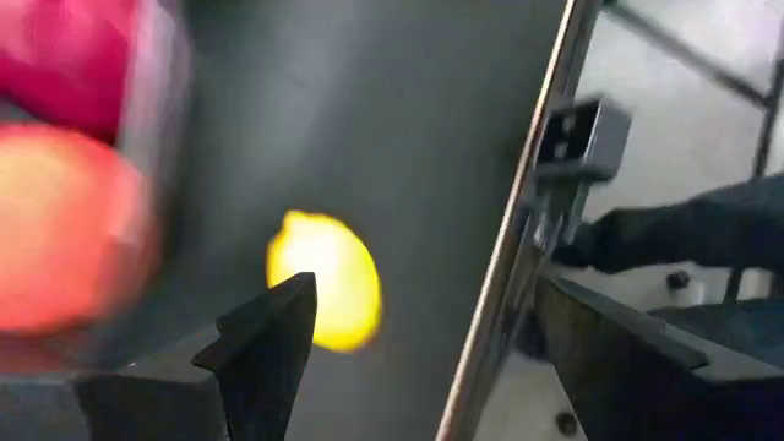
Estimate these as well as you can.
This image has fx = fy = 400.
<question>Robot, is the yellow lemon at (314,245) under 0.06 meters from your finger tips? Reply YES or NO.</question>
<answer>NO</answer>
